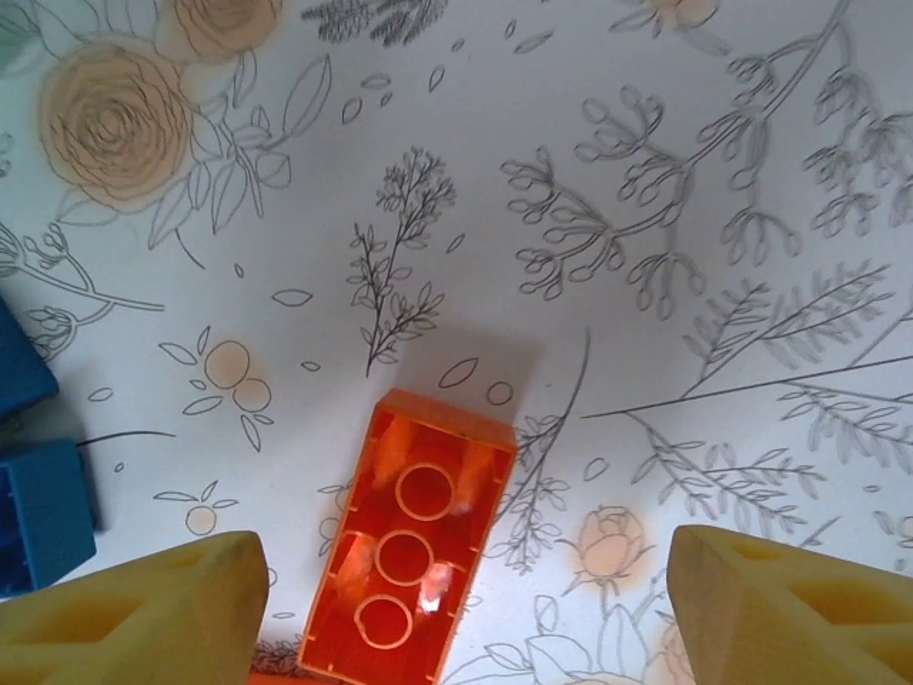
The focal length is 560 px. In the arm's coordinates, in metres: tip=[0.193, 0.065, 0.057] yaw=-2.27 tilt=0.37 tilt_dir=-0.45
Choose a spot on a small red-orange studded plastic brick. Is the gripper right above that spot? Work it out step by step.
Small red-orange studded plastic brick: at (435, 463)
Where the gripper would land: (478, 495)
Gap right in the image ≈ -0.009 m
Gap up in the image ≈ 0.006 m
Image right, in the arm's axes = (cos(yaw), sin(yaw)) = (cos(-2.27), sin(-2.27)) = (-0.644, -0.765)
Image up, in the arm's axes = (-sin(yaw), cos(yaw)) = (0.765, -0.644)
Move = gap right × image right + gap up × image up = -0.009 × (-0.644, -0.765) + 0.006 × (0.765, -0.644) = (0.010, 0.003) m
Target = tip + move = (0.193, 0.065) + (0.010, 0.003) = (0.203, 0.068) m
Length of the move = √(0.010² + 0.003²) = 0.010 m
Lined up (within 0.02 m)? 0.010 < 0.02, so yes
